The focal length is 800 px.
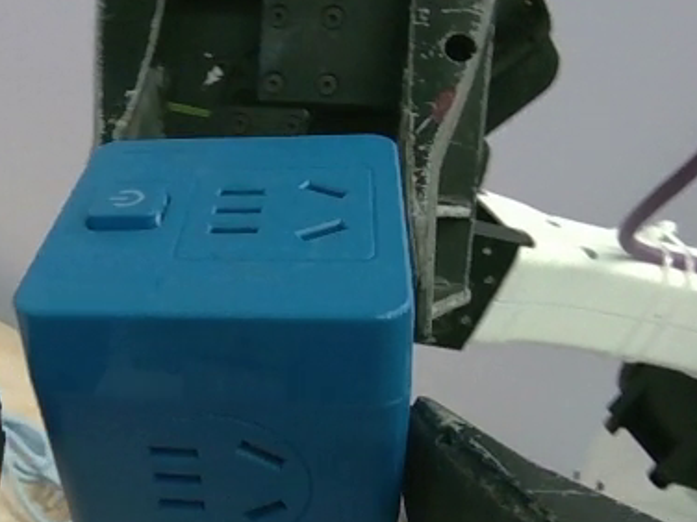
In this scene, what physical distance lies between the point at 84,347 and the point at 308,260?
36 millimetres

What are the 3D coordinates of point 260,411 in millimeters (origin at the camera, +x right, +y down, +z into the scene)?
(-14, 23, 121)

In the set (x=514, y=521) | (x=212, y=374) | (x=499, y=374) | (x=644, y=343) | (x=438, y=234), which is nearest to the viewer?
(x=514, y=521)

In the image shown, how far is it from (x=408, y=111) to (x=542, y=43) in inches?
4.88

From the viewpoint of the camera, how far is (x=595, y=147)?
0.767m

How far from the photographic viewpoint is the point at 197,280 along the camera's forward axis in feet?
0.384

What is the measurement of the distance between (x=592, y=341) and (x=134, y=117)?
27.5 cm

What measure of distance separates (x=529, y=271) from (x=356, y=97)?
6.38 inches

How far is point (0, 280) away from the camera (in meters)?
0.959

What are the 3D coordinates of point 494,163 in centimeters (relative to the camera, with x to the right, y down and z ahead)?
(12.9, -8.9, 78.9)

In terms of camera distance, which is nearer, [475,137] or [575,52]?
[475,137]

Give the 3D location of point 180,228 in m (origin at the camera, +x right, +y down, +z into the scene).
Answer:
(-0.028, -0.005, 0.129)

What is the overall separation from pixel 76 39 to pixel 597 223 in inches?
21.69

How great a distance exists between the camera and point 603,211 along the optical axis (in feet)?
2.571

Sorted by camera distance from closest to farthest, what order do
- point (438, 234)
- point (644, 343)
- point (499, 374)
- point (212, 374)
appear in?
point (212, 374) < point (438, 234) < point (644, 343) < point (499, 374)

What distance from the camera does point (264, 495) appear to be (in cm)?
13.1

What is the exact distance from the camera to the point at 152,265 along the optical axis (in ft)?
0.393

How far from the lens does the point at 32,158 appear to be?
2.912 feet

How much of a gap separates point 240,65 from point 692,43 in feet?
1.922

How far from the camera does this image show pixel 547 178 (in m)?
0.784

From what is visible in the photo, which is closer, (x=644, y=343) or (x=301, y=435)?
(x=301, y=435)

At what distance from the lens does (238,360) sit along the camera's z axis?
0.378 ft

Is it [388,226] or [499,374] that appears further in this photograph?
[499,374]
